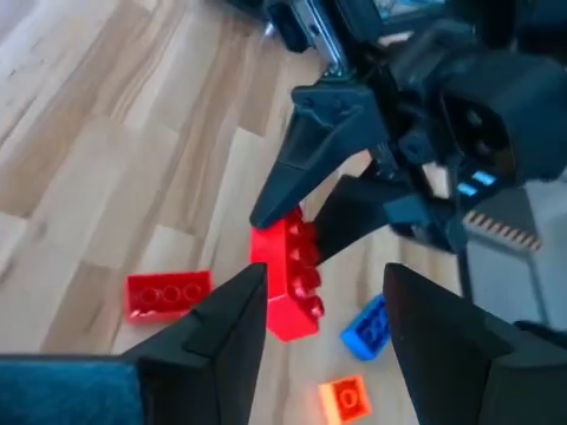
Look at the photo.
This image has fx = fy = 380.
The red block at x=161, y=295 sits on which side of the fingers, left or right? Left.
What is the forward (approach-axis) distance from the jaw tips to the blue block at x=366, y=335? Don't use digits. Twenty centimetres.
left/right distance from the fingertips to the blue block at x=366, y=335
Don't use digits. Right by five centimetres.
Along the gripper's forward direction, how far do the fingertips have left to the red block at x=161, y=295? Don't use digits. Fifteen centimetres.
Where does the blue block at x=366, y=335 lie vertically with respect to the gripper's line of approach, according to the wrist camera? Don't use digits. Down by seventeen centimetres.
